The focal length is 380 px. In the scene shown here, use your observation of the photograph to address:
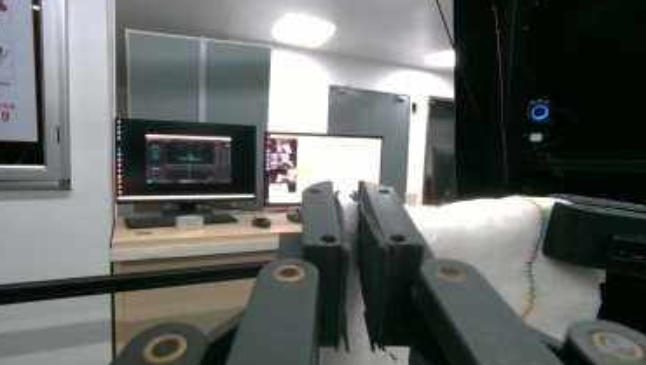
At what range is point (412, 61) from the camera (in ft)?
17.714

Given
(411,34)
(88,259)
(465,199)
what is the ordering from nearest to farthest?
1. (88,259)
2. (465,199)
3. (411,34)

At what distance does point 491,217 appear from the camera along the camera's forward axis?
5.88 inches

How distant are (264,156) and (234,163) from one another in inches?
5.62

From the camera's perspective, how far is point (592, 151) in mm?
1353

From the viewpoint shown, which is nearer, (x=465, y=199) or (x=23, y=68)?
(x=23, y=68)

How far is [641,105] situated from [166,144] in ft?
5.657

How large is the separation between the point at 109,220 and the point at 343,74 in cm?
424.9

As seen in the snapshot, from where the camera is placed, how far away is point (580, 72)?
1366 millimetres

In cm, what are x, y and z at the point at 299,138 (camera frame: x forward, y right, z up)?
(182.6, -11.6, 20.9)

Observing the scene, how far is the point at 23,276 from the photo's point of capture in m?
1.065

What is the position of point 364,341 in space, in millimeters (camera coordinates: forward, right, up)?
(109, 12, -46)

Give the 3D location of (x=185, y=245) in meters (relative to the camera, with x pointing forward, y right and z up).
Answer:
(1.258, -0.465, -0.213)

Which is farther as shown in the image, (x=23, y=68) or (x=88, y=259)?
(x=88, y=259)

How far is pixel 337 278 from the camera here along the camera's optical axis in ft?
0.266

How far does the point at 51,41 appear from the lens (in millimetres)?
1055

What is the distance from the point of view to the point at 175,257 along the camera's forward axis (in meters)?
1.257

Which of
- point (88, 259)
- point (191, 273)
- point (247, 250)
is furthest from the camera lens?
point (247, 250)

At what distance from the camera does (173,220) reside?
4.852 feet

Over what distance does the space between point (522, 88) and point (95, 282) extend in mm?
1565

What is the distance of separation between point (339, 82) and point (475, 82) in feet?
12.080

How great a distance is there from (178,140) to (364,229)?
1696mm

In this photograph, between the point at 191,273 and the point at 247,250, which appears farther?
the point at 247,250
